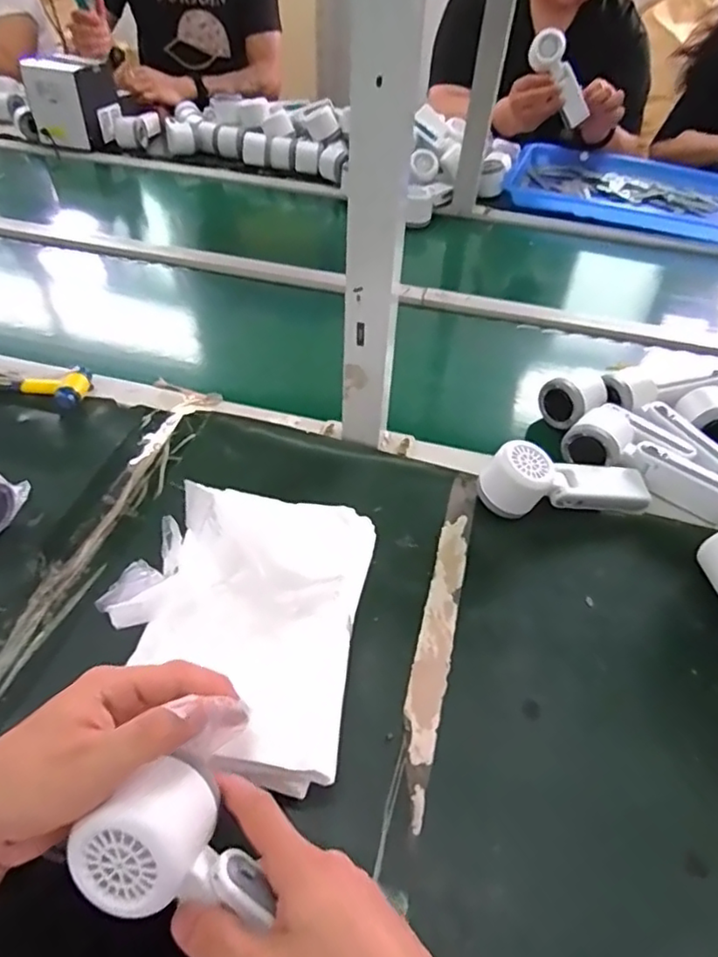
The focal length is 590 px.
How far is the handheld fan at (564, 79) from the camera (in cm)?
109.3
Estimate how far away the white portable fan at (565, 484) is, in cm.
56.9
